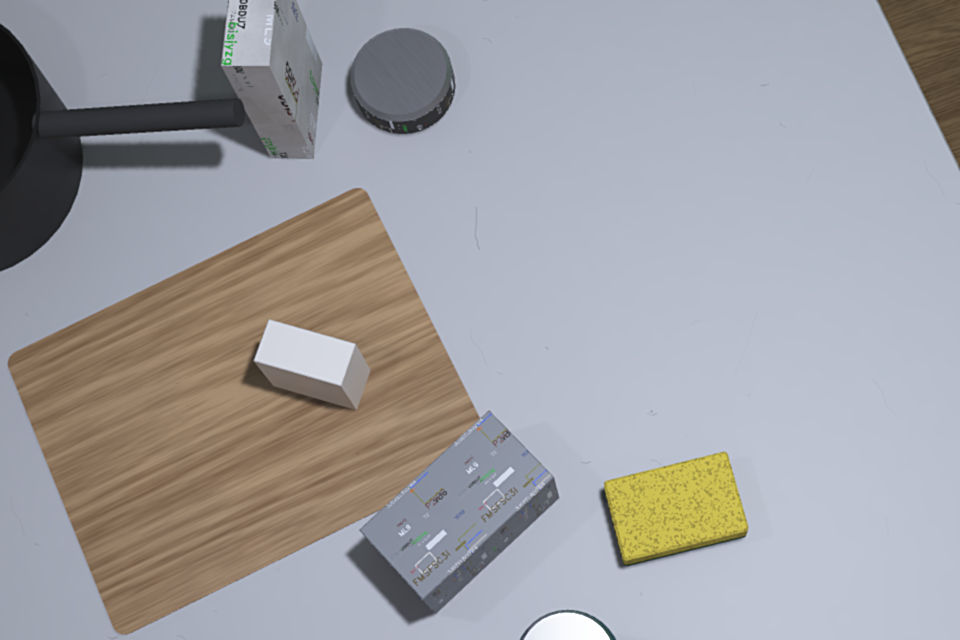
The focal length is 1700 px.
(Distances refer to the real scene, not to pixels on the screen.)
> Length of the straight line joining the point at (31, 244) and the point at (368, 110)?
Straight line: 0.30 metres.
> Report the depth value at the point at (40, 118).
I'd say 1.33 metres.
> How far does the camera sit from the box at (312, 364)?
Around 1.29 metres.
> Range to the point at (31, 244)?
Looks like 1.41 metres.
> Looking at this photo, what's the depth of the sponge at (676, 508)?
Roughly 1.28 metres from the viewpoint.
